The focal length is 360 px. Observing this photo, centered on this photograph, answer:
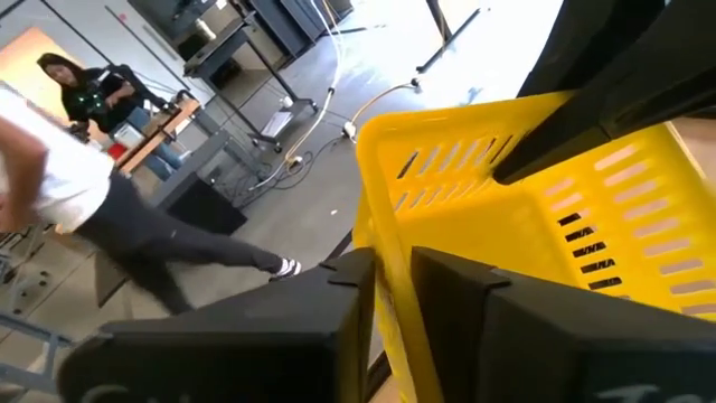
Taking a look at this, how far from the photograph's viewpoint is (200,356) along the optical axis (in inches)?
1.41

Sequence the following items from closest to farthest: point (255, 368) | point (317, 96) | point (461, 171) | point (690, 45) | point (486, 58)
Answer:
point (255, 368) < point (690, 45) < point (461, 171) < point (486, 58) < point (317, 96)

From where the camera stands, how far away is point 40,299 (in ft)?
13.983

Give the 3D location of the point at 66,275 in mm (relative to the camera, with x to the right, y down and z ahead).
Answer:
(-3566, 864, 4336)

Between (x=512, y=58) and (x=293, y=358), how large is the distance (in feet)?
9.300

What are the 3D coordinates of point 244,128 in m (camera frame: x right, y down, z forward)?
(-1.258, -0.824, 3.901)

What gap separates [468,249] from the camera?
6.90 inches

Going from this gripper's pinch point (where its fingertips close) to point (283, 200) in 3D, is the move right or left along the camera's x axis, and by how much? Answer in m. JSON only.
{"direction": "left", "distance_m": 0.625}

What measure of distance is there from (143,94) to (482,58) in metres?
2.648

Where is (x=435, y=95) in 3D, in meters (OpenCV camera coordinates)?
(0.552, -0.805, 2.677)

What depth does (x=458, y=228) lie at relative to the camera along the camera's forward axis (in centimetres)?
17.9

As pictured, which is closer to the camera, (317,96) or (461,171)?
(461,171)

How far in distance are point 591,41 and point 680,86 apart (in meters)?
0.038

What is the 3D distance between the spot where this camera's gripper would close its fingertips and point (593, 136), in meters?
0.087

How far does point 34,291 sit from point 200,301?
3.569 m

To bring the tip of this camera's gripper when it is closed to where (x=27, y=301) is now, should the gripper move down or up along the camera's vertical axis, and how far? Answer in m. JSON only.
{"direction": "down", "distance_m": 1.164}

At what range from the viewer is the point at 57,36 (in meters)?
3.266

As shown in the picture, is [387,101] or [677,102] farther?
[387,101]

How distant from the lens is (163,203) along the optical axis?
2.655 meters

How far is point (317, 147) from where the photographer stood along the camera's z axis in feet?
10.375

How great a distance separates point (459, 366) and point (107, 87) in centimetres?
341.8

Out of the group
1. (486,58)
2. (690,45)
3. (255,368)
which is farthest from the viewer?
(486,58)

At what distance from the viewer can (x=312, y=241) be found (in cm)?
234.2

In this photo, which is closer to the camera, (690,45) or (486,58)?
(690,45)

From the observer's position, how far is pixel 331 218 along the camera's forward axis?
2.400 metres

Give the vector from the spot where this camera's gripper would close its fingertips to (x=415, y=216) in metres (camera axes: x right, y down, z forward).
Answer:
(0.016, -0.013, 0.066)

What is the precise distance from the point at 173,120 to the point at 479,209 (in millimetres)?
2936
